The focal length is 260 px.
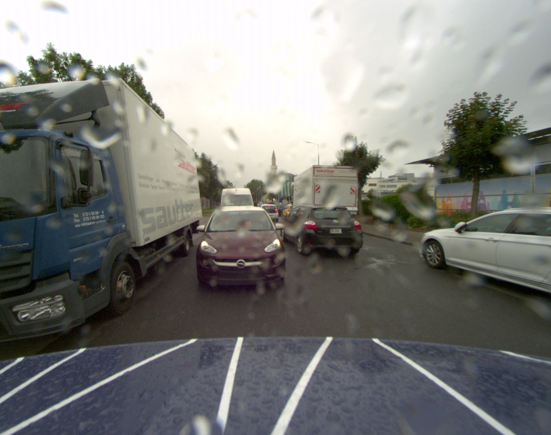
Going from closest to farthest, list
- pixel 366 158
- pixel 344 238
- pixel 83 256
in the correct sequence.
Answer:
pixel 83 256 → pixel 344 238 → pixel 366 158

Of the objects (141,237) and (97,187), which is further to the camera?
(141,237)

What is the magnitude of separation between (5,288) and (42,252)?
1.38 feet

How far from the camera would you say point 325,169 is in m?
15.3

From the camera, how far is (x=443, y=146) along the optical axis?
14.0 metres

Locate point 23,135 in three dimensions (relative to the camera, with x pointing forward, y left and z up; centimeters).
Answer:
(247, 272, 88)

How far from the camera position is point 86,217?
2958mm

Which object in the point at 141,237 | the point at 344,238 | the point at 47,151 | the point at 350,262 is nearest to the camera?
the point at 47,151

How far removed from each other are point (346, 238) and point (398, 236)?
743 centimetres

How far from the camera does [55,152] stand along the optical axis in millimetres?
2626

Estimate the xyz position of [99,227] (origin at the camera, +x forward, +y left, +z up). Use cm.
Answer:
(322, 235, -13)

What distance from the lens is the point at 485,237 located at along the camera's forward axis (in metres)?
5.55

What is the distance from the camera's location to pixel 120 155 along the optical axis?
379 cm

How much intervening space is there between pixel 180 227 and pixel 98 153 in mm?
3361

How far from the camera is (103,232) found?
3347 mm

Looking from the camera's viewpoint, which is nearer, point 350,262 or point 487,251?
point 487,251

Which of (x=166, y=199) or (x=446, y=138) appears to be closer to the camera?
(x=166, y=199)

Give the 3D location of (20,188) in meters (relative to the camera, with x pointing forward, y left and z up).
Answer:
(3.49, 3.85, 0.44)

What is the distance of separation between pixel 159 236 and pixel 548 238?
622 centimetres

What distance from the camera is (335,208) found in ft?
50.6

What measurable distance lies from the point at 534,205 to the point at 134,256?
69.6 ft

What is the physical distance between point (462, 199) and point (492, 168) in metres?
9.54

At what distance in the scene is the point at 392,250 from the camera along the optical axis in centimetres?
1018
